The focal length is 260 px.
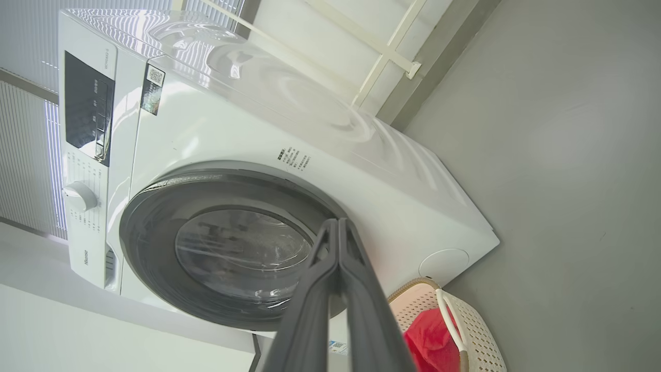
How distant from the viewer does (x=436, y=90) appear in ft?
3.54

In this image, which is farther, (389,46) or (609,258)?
(389,46)

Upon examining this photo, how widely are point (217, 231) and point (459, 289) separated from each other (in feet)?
1.85

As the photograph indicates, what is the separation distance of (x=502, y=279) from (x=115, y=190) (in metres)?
0.76

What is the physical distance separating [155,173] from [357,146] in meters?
0.36

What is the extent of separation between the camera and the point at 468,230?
0.49m

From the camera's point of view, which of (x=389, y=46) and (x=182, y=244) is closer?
(x=182, y=244)

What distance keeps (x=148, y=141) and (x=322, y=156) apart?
0.27 metres

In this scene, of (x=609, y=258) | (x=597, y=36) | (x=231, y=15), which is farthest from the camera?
(x=231, y=15)

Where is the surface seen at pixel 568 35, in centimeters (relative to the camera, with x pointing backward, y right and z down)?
(-58.0, 59.5, -42.5)

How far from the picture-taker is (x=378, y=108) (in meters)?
1.36

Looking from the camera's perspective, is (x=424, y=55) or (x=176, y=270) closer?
(x=176, y=270)

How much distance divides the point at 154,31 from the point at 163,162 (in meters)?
0.22

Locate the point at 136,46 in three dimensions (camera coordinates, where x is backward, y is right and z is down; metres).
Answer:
(-0.331, -0.260, -0.218)

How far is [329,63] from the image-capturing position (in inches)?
47.96

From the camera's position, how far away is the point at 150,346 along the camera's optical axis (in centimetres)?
163.9

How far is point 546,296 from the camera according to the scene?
42.6 cm

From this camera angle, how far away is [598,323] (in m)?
0.35

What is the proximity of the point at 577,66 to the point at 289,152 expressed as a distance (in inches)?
26.60

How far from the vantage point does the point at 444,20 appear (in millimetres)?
1086

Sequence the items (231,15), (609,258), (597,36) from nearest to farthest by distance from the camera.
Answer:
(609,258), (597,36), (231,15)

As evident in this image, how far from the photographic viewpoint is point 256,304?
0.64 m

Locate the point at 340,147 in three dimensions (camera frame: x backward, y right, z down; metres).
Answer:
(-0.446, 0.021, -0.106)
